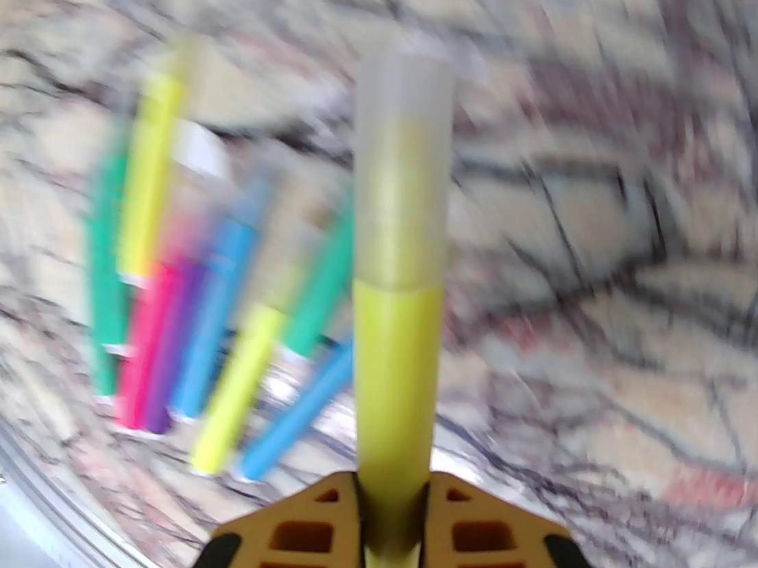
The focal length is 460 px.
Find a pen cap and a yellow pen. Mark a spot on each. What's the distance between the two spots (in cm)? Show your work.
Pen cap: at (406, 85), depth ≈ 7.3 cm
Yellow pen: at (162, 100), depth ≈ 18.5 cm
Gap in the image plane ≈ 11.4 cm
Depth gap = 18.5 - 7.3 = 11.2 cm
Total distance = √(gap in the image plane² + depth gap²) = √(11.4² + 11.2²) = 16.0 cm
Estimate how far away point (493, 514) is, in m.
0.065
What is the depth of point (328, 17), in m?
0.184
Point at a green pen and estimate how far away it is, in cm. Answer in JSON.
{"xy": [327, 283], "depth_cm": 16.9}
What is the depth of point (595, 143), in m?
0.166
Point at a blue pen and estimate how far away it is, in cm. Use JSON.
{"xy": [236, 234], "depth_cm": 17.6}
